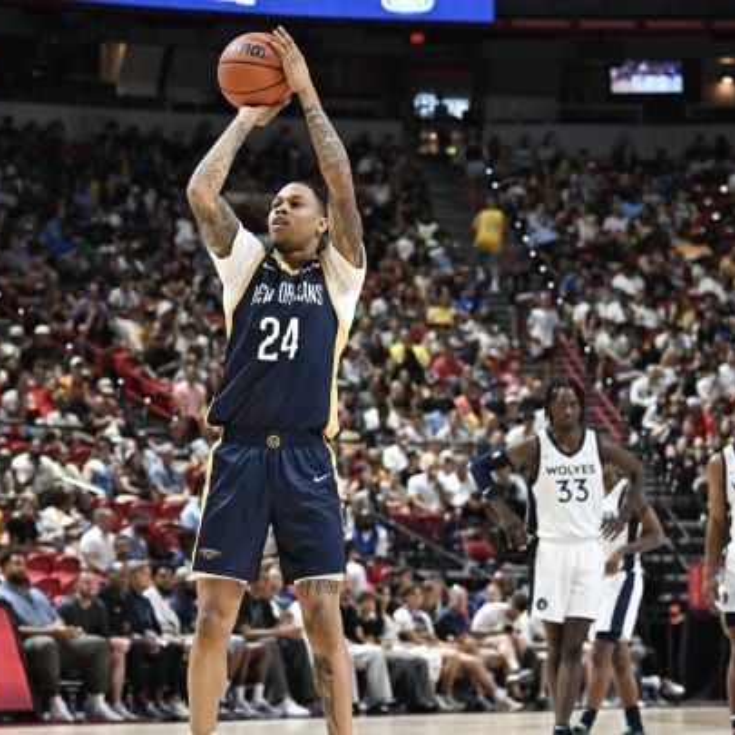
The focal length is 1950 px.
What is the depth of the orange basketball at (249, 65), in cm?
778.5
